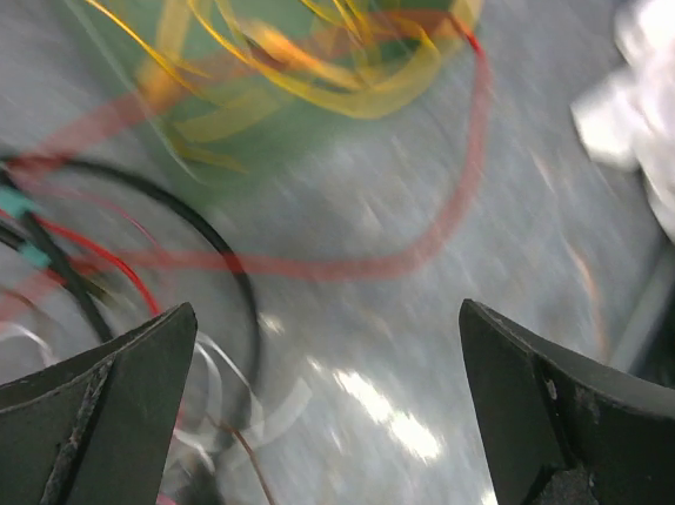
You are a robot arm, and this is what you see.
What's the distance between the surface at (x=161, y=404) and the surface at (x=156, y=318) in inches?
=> 0.9 in
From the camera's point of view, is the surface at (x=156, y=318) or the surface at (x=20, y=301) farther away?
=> The surface at (x=20, y=301)
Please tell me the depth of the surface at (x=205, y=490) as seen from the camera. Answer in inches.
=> 8.5 in
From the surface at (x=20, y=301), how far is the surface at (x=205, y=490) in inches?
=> 4.9 in
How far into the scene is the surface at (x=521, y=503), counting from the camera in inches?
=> 4.0 in
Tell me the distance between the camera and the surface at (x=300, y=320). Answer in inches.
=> 9.8 in
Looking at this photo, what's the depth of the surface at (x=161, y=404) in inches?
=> 4.7 in
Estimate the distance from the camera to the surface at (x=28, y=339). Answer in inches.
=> 8.1 in
